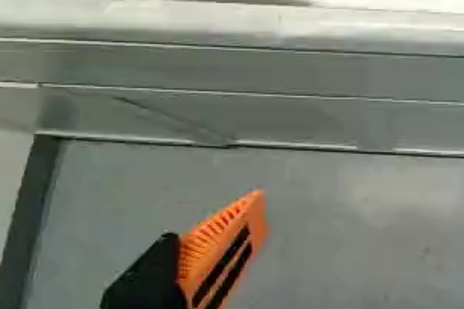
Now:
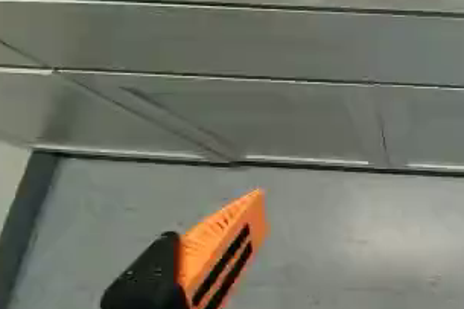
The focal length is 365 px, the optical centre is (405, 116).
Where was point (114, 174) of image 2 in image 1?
[115, 155]
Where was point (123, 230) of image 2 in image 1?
[128, 208]
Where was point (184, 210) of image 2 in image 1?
[184, 190]
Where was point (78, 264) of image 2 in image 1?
[88, 239]
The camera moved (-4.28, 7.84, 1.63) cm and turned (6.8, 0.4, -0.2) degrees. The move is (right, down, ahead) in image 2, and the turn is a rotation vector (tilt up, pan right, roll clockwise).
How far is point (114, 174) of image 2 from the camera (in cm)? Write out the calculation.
Same point in image 1: (115, 155)
Lens distortion: small
Corrected for the turn = (115, 155) rotated by (-6.8, -0.4, 0.2) degrees = (105, 199)
Parallax in y = 199 - 174 = 25 px
Pixels from centre = 199 - 116 = 83 px
Depth = (focal length * move down - pixels from centre * move ahead) / parallax = (365 * 7.84 - 83 * 1.63) / 25 = (2861.6 - 135.29) / 25 = 2726.31 / 25 = 109.1 cm
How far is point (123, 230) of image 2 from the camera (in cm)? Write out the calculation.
Same point in image 1: (128, 208)
Lens distortion: small
Corrected for the turn = (128, 208) rotated by (-6.8, -0.4, 0.2) degrees = (113, 255)
Parallax in y = 255 - 230 = 25 px
Pixels from centre = 255 - 116 = 139 px
Depth = (focal length * move down - pixels from centre * move ahead) / parallax = (365 * 7.84 - 139 * 1.63) / 25 = (2861.6 - 226.57) / 25 = 2635.03 / 25 = 105.4 cm
